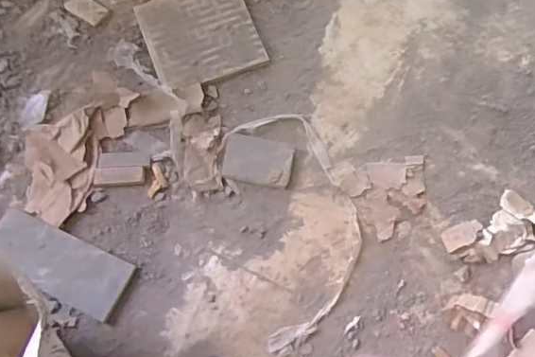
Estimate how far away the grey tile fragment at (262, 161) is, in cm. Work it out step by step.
Opposite edges: (223, 154), (292, 167)
Real size ≈ 8.6 cm
Apparent size = sqrt((292 - 223)^2 + (167 - 154)^2) = 70 px
Focal length ≈ 530 px
Distance = focal length * real size / apparent size = 530 * 8.6 / 70 = 65.1 cm
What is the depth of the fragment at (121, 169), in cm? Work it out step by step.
Opposite edges: (95, 168), (150, 166)
Real size ≈ 6.6 cm
Apparent size = sqrt((150 - 95)^2 + (168 - 166)^2) = 55 px
Distance = focal length * real size / apparent size = 530 * 6.6 / 55 = 63.6 cm
